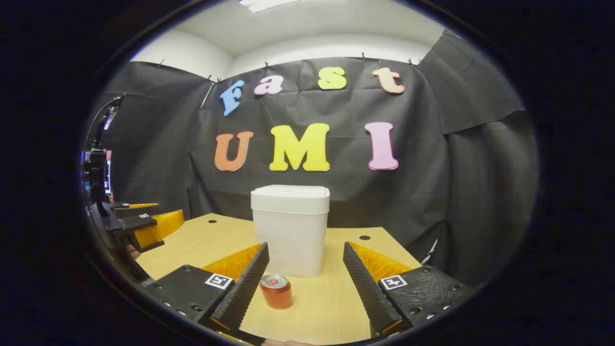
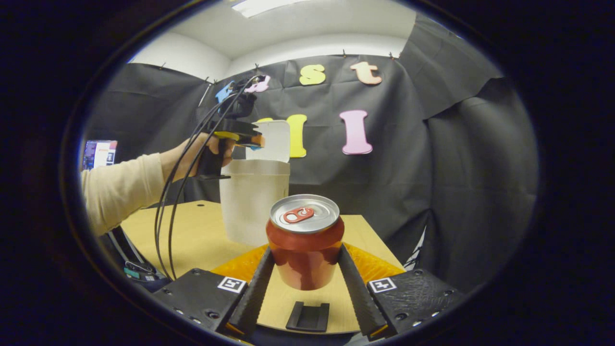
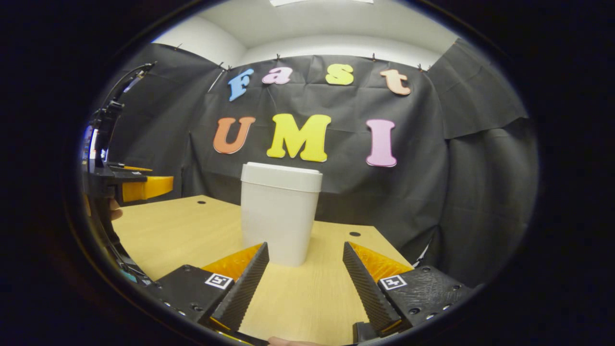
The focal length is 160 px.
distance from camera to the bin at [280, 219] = 0.348 m
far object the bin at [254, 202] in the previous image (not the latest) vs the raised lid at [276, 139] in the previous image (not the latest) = The raised lid
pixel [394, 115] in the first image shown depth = 0.721 m
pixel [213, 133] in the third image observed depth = 0.914 m
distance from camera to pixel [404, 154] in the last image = 0.716 m
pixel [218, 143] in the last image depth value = 0.897 m
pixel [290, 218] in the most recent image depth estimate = 0.346 m
